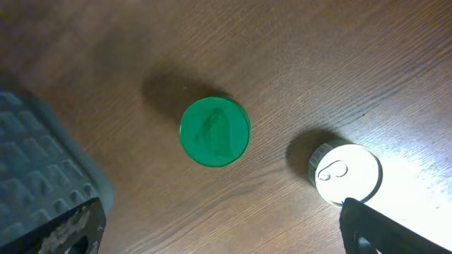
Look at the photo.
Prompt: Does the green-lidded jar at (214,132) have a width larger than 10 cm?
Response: No.

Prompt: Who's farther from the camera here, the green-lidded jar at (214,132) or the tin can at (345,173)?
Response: For the green-lidded jar at (214,132) versus the tin can at (345,173), the deeper object is the tin can.

